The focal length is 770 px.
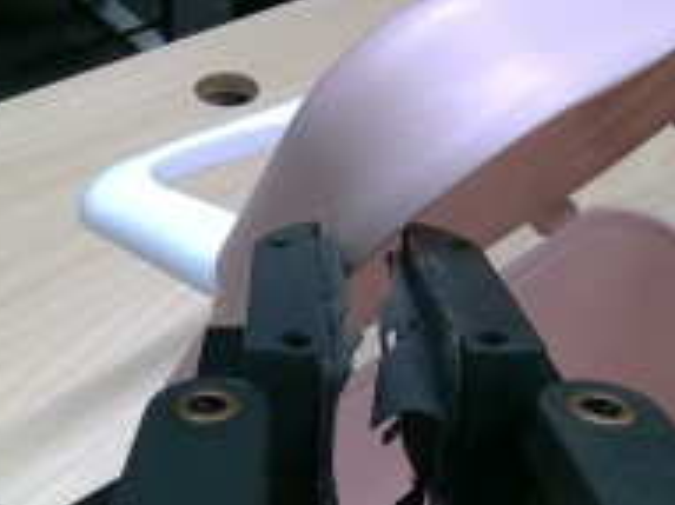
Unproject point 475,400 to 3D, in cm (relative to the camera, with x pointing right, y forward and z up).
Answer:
(1.3, 7.5, -1.4)

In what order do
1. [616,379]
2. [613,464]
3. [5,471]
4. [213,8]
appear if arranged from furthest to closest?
[213,8]
[616,379]
[5,471]
[613,464]

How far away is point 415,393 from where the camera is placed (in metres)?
0.08

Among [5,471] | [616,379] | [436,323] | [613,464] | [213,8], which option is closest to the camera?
[613,464]

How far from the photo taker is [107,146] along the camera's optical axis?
52.6cm

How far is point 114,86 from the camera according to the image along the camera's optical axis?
0.58 metres

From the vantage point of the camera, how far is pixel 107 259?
0.45 meters

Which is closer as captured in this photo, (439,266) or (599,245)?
(439,266)

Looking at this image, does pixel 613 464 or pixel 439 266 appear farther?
pixel 439 266

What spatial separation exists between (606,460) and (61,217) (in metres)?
0.45

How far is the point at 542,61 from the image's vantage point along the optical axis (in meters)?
0.09

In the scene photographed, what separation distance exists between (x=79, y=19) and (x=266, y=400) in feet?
6.79

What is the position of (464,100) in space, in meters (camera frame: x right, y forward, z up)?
(0.015, 0.090, 0.018)

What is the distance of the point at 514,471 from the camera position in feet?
0.25

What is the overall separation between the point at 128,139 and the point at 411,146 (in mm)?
473

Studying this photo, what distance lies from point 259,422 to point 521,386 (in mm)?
26

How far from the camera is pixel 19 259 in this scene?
440 millimetres

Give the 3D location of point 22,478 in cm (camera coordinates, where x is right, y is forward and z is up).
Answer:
(-14.4, 34.2, -10.3)

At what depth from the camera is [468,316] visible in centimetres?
8.1

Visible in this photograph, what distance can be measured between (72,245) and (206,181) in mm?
100

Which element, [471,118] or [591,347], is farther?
[591,347]

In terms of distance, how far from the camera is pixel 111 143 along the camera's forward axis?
20.91 inches

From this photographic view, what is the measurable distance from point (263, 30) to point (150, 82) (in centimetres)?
12.8
